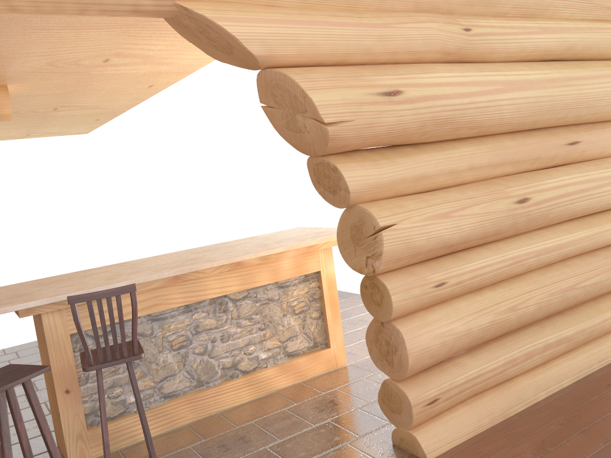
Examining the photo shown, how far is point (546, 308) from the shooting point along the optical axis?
424cm

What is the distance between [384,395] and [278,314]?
4.94 feet

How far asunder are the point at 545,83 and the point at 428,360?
2.20 m

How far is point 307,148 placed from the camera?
134 inches

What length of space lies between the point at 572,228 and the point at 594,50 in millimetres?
1508

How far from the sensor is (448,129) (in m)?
3.76

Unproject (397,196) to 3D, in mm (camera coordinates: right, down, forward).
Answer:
(602, -210, 3706)

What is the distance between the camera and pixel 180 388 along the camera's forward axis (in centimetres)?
452

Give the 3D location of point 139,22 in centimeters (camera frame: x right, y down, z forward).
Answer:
(-115, -143, 389)

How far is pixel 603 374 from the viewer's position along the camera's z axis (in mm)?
4425

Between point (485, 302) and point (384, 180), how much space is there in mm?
1183

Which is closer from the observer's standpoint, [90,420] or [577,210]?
[90,420]

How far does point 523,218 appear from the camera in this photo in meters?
4.11

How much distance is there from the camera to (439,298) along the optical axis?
3.70 meters

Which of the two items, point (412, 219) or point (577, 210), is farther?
point (577, 210)

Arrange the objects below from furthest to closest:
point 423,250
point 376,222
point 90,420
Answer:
point 90,420, point 423,250, point 376,222

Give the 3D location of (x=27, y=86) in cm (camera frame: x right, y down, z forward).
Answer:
(-270, -138, 545)

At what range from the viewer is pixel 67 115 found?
7661 mm

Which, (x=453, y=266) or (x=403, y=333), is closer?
(x=403, y=333)

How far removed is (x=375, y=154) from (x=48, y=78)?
11.2 feet

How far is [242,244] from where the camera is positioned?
17.7ft

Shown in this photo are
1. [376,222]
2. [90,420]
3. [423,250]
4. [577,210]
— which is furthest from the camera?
[577,210]

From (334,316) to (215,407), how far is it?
1369mm
